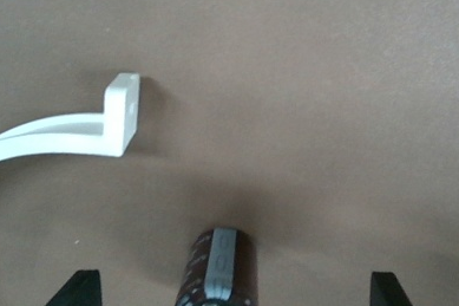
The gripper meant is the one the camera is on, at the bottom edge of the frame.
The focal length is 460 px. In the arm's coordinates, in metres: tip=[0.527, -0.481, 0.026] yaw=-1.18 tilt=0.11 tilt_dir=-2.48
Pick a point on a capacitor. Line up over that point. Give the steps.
Capacitor: at (217, 293)
Spot straight below the gripper: (235, 297)
Error right in the image ~ -0.004 m
Error up in the image ~ 0.010 m
Image right, in the arm's axes = (cos(yaw), sin(yaw)) = (cos(-1.18), sin(-1.18)) = (0.381, -0.925)
Image up, in the arm's axes = (-sin(yaw), cos(yaw)) = (0.925, 0.381)
Move = error right * image right + error up * image up = -0.004 * (0.381, -0.925) + 0.010 * (0.925, 0.381) = (0.008, 0.008) m
Target = tip + move = (0.527, -0.481) + (0.008, 0.008) = (0.535, -0.473) m
Length of the move = sqrt(0.008**2 + 0.008**2) = 0.011 m
Lined up before the move (within 0.02 m)? 0.011 < 0.02, so yes
